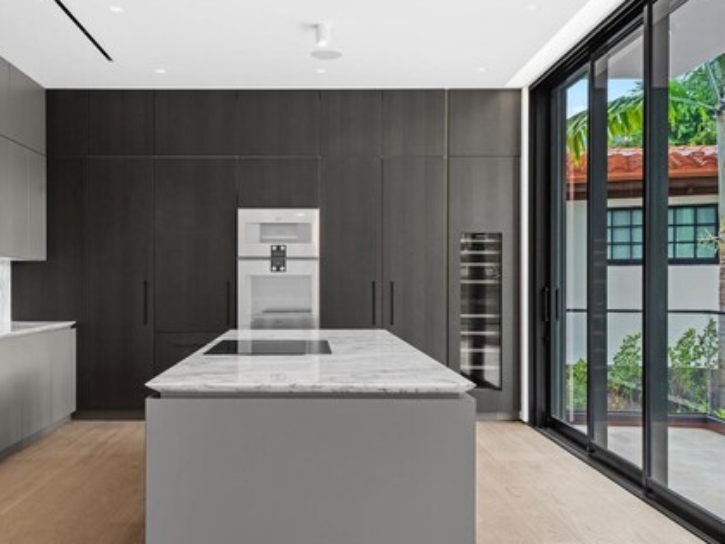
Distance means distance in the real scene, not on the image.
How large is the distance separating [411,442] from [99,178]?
164 inches

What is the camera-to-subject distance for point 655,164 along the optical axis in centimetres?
385

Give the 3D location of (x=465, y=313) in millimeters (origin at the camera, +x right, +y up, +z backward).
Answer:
(804, -329, -5890)

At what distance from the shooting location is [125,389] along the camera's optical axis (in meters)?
5.61

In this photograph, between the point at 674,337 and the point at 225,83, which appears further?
the point at 225,83

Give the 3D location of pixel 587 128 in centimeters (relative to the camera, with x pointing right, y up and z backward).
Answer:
(141, 91, -478)

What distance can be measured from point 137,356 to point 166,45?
2.39 metres

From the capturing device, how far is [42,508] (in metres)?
3.51

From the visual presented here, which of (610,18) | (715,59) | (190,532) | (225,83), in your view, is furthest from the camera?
(225,83)

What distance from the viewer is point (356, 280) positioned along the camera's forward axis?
576cm

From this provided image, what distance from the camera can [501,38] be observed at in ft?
15.2

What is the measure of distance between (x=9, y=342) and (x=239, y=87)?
2570mm

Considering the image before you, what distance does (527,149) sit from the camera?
230 inches

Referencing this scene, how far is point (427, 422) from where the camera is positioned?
231 centimetres

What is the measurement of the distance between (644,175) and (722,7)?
2.77ft

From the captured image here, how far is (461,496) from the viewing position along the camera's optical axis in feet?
7.57

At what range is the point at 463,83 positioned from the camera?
5691 millimetres

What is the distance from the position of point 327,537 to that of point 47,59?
156 inches

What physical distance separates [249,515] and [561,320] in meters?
3.62

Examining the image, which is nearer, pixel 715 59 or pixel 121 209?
pixel 715 59

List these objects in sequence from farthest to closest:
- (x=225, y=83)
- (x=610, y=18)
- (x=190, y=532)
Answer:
(x=225, y=83) > (x=610, y=18) > (x=190, y=532)

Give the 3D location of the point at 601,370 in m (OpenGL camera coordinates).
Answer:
(1.43, -0.59, -4.55)

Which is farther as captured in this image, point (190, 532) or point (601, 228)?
point (601, 228)
